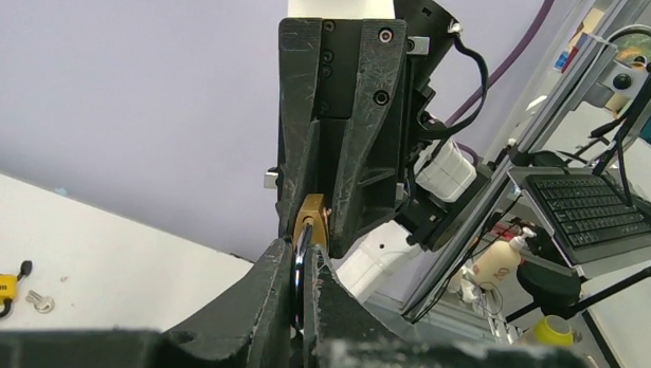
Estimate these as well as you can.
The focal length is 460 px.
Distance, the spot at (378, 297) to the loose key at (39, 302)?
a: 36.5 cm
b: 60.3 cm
b

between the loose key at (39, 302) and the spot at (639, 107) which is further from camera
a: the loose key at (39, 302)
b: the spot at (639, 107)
a

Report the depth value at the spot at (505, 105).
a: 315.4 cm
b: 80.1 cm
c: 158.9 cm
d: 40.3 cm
b

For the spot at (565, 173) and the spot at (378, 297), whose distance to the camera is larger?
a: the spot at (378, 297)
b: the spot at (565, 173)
a

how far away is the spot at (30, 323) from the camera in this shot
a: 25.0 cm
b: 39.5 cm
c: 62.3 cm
c

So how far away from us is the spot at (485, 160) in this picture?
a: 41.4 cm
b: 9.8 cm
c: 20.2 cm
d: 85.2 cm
d

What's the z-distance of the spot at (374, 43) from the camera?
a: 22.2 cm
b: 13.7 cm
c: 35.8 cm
a

